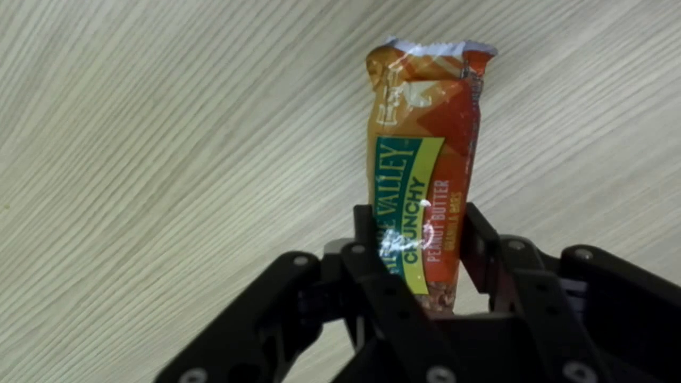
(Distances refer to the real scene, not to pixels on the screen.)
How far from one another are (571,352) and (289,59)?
20.0 cm

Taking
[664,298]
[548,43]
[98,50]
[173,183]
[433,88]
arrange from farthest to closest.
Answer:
1. [173,183]
2. [98,50]
3. [548,43]
4. [433,88]
5. [664,298]

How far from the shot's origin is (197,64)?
23.3cm

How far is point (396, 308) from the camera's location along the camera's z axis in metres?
0.089

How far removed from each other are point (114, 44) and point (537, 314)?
25.9 cm

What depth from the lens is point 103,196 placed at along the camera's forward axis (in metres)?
0.280

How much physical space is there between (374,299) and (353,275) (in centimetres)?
1.7

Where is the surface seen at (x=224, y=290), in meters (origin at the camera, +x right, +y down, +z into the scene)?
(-0.095, 0.082, 0.306)

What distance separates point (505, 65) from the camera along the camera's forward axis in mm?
217

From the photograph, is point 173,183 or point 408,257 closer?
point 408,257

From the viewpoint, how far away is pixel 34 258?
0.312m

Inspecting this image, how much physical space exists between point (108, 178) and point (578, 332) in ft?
0.952

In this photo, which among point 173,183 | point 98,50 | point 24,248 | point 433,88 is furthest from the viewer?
point 24,248

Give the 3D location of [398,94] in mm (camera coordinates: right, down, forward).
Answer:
(19, -32, 136)

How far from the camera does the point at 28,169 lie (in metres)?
0.276

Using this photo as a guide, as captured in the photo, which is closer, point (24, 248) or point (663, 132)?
point (663, 132)

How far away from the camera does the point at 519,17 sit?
0.206 meters

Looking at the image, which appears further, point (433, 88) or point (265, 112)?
point (265, 112)

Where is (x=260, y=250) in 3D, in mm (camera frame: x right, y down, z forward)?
(-62, 47, 286)

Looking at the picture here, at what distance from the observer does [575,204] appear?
248 mm

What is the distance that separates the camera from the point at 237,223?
278 mm

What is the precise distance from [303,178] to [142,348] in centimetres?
22.9

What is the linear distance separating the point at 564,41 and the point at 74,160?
31.8 cm
